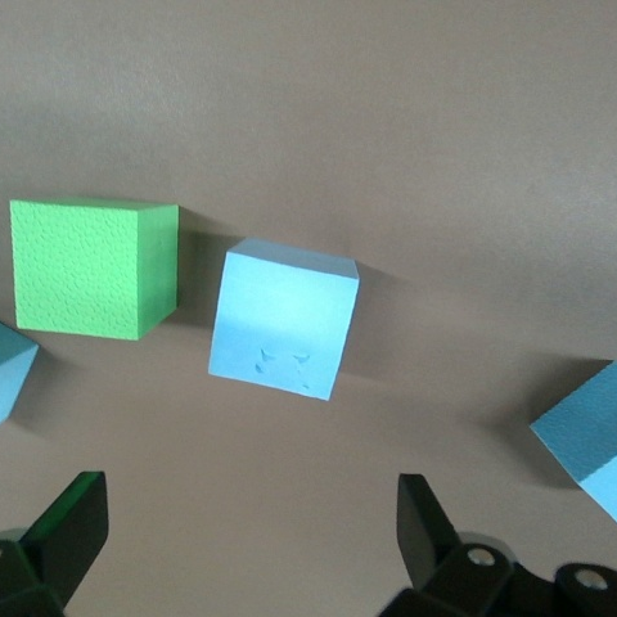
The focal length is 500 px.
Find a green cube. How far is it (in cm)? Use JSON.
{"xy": [95, 269], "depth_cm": 22.7}
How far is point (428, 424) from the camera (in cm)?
29.9
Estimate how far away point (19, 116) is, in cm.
27.3
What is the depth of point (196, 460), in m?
0.319
